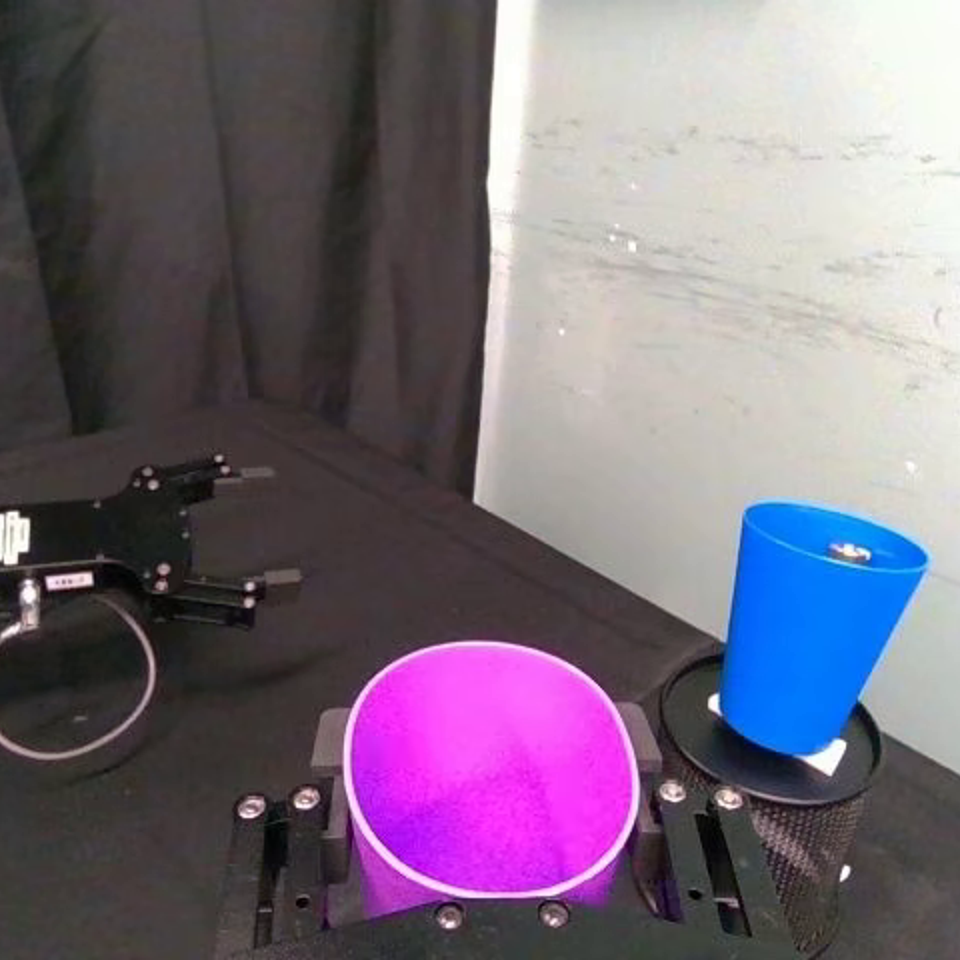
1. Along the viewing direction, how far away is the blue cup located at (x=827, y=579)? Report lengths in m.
Close to 0.263 m.
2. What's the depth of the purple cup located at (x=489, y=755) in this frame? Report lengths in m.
Its depth is about 0.165 m.
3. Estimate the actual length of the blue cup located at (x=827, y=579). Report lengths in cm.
Somewhere around 9.4 cm.
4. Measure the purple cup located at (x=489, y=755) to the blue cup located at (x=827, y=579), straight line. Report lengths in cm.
15.8 cm or so.
